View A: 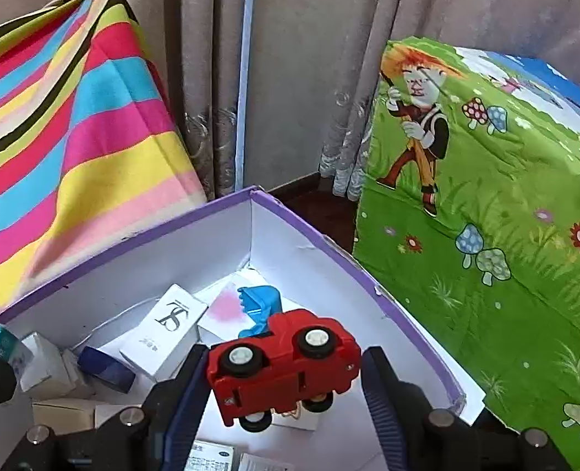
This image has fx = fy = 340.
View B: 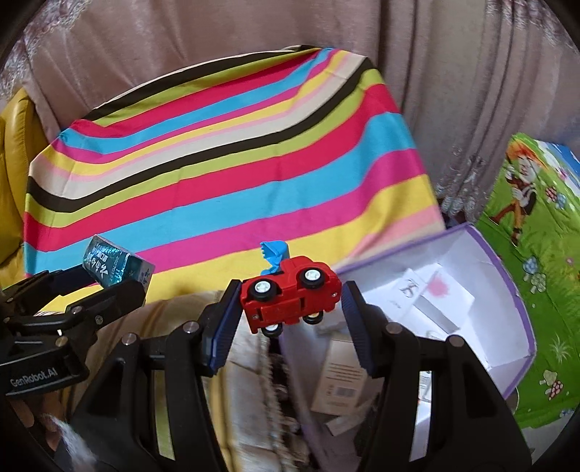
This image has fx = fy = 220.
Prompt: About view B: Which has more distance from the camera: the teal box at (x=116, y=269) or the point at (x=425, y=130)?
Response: Depth comparison of the point at (x=425, y=130) and the teal box at (x=116, y=269): the farther is the point at (x=425, y=130).

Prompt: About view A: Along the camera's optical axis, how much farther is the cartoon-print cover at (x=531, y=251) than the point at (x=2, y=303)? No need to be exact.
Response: The range offset of the cartoon-print cover at (x=531, y=251) beyond the point at (x=2, y=303) is 0.15 m.

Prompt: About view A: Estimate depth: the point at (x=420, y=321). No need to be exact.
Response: The distance between the camera and the point at (x=420, y=321) comes out to 0.57 m.

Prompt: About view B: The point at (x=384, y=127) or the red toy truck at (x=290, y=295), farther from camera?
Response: Of the point at (x=384, y=127) and the red toy truck at (x=290, y=295), the camera is farther from the point at (x=384, y=127).

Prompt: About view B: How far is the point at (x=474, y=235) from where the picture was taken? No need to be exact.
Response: The point at (x=474, y=235) appears at a camera distance of 0.24 m.

